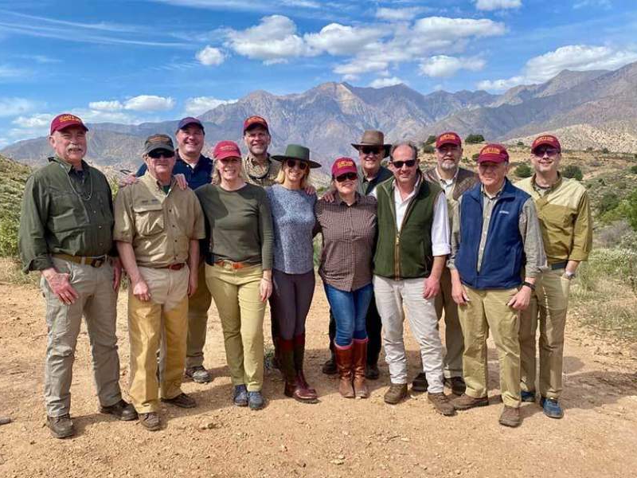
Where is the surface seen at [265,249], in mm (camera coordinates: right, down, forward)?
(-462, 94, 4257)

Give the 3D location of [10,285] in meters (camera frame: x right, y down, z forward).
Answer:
(-5.29, 0.80, 8.39)

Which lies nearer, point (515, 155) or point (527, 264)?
point (527, 264)

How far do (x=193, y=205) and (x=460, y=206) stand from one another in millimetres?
2315

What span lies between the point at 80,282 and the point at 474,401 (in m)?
3.57

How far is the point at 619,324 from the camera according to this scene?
23.4 feet

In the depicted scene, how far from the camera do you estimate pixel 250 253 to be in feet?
14.0

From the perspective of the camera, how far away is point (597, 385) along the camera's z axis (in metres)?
5.29

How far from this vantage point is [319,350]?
20.3 feet

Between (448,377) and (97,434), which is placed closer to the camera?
(97,434)

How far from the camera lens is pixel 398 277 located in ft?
14.3

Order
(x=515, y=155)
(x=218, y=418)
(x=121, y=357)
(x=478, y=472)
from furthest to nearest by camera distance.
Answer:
(x=515, y=155)
(x=121, y=357)
(x=218, y=418)
(x=478, y=472)

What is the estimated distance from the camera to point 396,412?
4482mm

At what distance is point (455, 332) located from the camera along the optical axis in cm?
490

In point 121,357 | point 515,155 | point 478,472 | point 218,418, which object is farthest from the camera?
point 515,155

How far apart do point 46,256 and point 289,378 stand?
7.81 feet

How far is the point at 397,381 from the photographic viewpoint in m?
4.69

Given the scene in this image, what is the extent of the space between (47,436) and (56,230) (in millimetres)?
1639

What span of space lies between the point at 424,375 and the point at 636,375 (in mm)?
2627

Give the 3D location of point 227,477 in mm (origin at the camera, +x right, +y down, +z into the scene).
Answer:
(-649, 1698, 3478)

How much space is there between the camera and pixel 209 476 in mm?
3471

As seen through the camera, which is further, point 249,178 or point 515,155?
point 515,155

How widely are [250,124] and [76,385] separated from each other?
3102 millimetres
